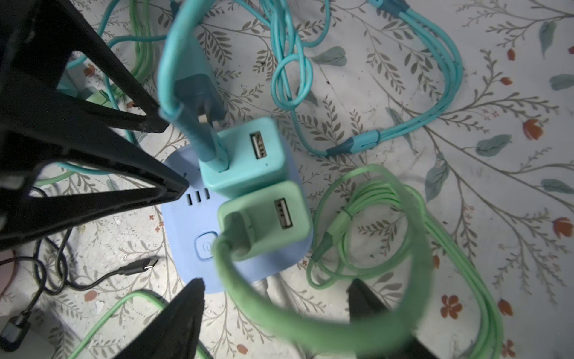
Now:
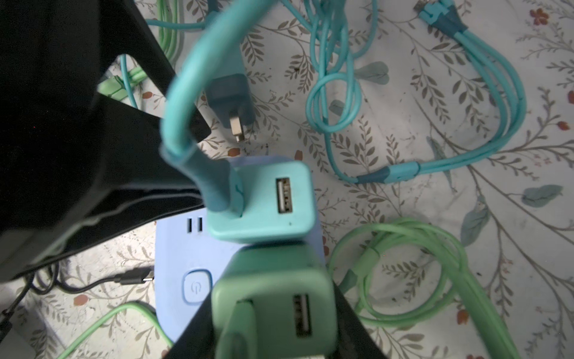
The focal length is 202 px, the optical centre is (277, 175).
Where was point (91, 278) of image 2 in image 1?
[97, 275]
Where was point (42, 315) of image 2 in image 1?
[57, 314]
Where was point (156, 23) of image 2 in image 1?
[131, 38]
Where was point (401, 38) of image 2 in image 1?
[353, 23]
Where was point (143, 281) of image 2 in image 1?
[144, 269]
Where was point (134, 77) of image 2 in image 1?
[117, 90]
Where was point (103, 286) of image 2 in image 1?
[109, 280]
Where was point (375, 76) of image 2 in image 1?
[334, 59]
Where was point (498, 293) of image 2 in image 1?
[464, 237]
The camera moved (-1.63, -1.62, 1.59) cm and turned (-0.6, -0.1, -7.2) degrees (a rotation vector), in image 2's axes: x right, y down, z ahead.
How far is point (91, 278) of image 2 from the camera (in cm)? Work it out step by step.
Same point in image 1: (97, 275)
Lens distortion: small
With the camera's turn undone = (97, 275) rotated by (0.6, 0.1, 7.2) degrees = (88, 249)
Parallax in y = 249 − 278 = -29 px
Pixels from centre = 249 − 175 = 74 px
Depth = (focal length × move down − pixels from centre × move ahead) ÷ parallax = (202 × (-1.62) − 74 × 1.59) ÷ (-29) = (-327.24 − 117.66) ÷ (-29) = -444.9 ÷ (-29) = 15.3 cm
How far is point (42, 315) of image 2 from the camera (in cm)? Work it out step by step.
Same point in image 1: (57, 314)
Lens distortion: small, but non-square pixels can throw off triangulation
Depth ≈ 14.8 cm
